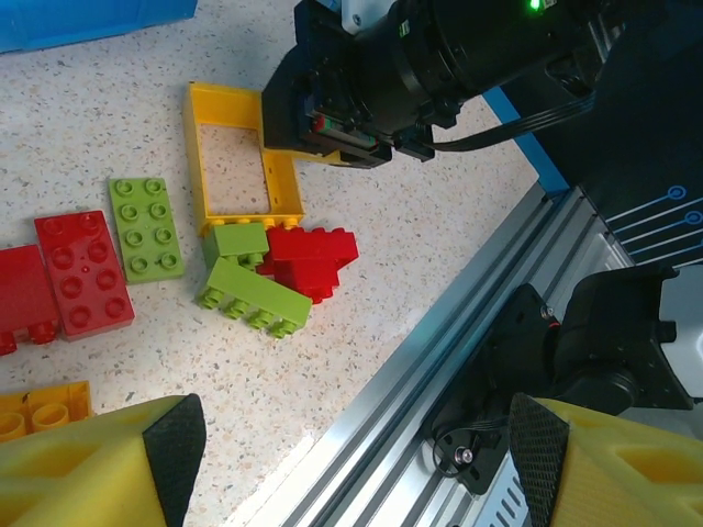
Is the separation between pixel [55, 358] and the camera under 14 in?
yes
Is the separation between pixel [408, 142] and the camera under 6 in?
no
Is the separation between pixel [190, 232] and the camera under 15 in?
yes
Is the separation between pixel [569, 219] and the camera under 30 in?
yes
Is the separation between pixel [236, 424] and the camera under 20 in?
yes
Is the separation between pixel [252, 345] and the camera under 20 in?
yes
